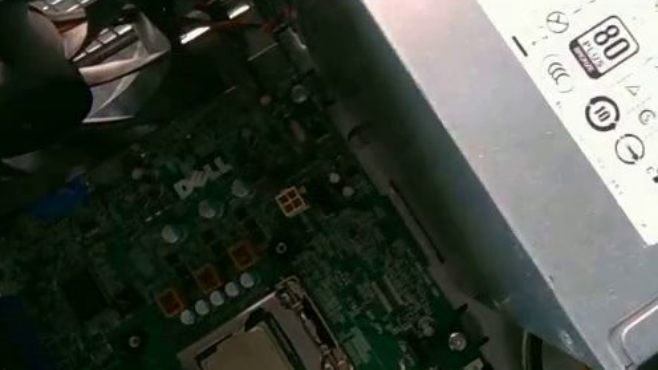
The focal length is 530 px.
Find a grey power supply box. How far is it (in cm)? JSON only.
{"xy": [564, 37], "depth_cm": 10.1}
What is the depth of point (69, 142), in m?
0.183
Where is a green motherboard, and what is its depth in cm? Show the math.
Location: (228, 296)
Edges: (17, 346), (420, 249)
Size in the image = √((420 − 17)² + (346 − 249)²) = 415 px
Real size ≈ 17.8 cm
Distance from the camera = focal length × real size ÷ size in the image = 530 × 17.8 ÷ 415 = 22.7 cm
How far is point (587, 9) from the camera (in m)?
0.102
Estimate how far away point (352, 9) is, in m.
0.114
